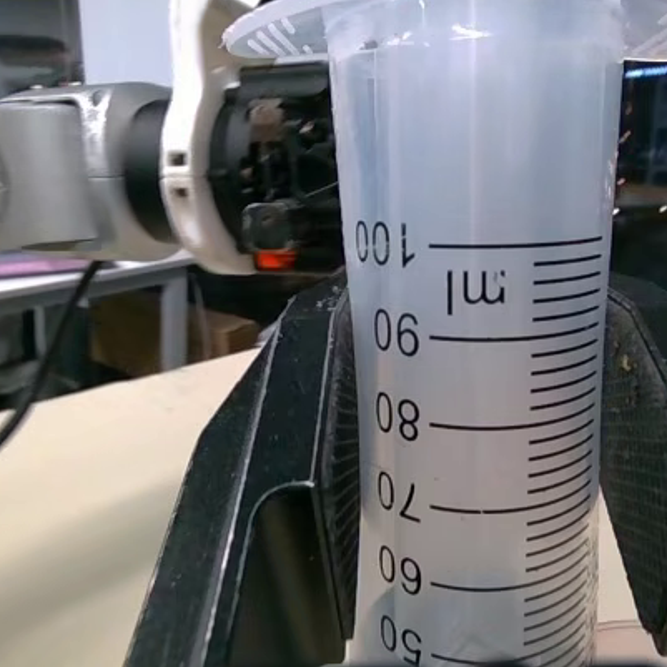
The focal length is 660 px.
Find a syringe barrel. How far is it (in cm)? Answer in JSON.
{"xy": [478, 83], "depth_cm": 6.7}
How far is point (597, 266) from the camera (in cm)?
7.3
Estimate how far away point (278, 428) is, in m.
0.06
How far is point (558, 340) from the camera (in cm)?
7.2
